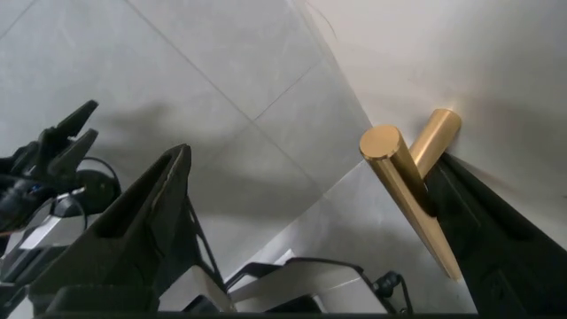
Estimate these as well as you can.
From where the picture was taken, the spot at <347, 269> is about 79.9 cm away.
